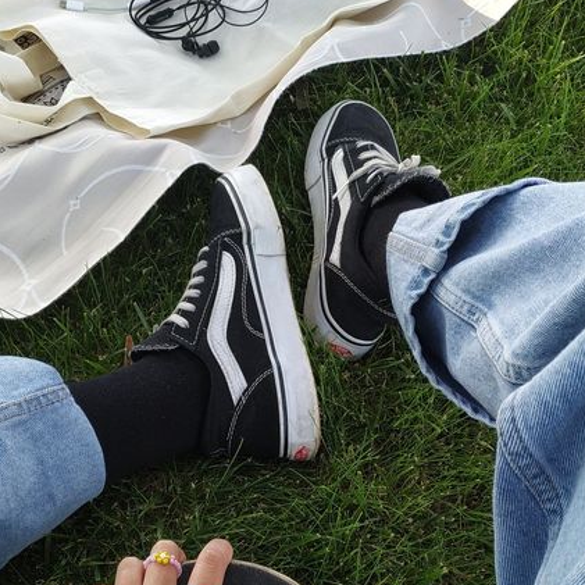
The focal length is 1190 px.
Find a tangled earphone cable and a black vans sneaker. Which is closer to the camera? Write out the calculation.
Tangled earphone cable: pixel (188, 10), depth ~ 104.4 cm
Black vans sneaker: pixel (246, 330), depth ~ 91.4 cm
Comparison: 91.4 < 104.4
Answer: black vans sneaker
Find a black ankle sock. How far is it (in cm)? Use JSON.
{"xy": [146, 410], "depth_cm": 87.8}
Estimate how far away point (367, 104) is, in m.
1.021
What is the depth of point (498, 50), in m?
1.043
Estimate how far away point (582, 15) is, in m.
1.062
